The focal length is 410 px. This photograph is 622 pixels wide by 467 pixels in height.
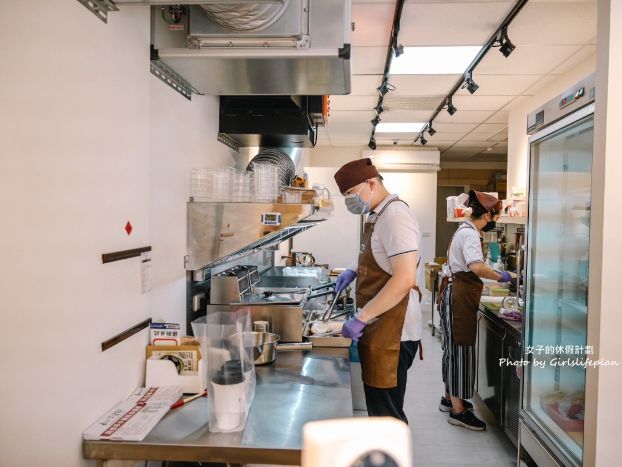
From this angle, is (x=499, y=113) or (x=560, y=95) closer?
(x=560, y=95)

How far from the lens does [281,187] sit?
7.70ft

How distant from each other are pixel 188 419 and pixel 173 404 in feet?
0.38

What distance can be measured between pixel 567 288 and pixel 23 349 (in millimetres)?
2228

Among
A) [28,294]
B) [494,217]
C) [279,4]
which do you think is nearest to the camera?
[28,294]

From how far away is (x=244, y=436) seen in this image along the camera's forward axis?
1330 millimetres

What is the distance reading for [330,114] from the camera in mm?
5385

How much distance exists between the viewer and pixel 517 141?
4.87 m

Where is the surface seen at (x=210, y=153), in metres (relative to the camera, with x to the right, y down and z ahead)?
(-0.60, -0.48, 2.50)

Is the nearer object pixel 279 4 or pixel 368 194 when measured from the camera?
pixel 279 4

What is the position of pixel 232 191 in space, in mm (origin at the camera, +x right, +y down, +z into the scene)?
(-420, -224, 2248)

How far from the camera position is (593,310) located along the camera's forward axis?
1.64 metres

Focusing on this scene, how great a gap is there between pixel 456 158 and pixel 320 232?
14.1 feet

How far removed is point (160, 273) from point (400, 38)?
7.81 ft

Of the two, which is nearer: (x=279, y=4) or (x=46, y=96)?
(x=46, y=96)

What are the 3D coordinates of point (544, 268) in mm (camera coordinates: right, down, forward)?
(1263, 189, 2210)

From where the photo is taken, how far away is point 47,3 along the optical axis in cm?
109

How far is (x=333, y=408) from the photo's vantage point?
154cm

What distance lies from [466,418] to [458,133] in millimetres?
4513

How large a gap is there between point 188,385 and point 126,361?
10.2 inches

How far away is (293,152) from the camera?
337 centimetres

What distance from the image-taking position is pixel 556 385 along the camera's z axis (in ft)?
7.18

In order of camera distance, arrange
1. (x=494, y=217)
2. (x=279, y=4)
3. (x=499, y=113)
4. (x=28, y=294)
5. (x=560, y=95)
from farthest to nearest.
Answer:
1. (x=499, y=113)
2. (x=494, y=217)
3. (x=560, y=95)
4. (x=279, y=4)
5. (x=28, y=294)
